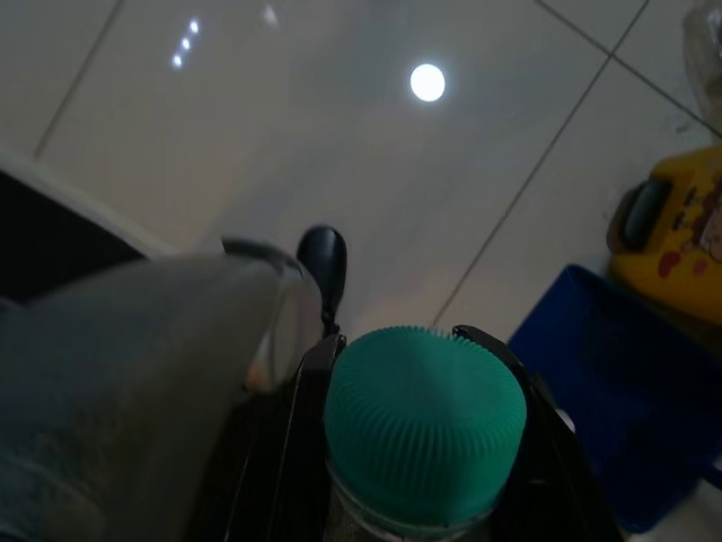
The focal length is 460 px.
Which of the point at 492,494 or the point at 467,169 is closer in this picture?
the point at 492,494

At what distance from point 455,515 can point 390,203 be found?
585 millimetres

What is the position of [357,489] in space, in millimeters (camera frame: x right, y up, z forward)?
(-1, -31, 64)

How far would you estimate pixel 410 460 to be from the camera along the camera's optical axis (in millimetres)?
60

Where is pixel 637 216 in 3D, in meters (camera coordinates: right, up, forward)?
(0.373, 0.065, 0.615)

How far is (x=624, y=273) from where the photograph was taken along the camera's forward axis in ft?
2.040

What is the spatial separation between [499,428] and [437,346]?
0.016m

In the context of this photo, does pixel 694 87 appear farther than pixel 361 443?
Yes

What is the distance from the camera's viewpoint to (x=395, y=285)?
64.8 cm

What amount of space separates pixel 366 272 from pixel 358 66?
0.280 metres

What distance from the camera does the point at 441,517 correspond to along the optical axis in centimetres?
6.1

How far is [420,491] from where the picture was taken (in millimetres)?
60

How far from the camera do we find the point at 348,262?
642 millimetres

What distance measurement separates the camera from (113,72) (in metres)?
0.603

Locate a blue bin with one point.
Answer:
(614,417)

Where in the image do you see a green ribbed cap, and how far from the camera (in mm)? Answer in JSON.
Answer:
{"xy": [423, 425], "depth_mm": 62}

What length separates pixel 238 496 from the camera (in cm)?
6.1

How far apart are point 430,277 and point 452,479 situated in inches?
23.30
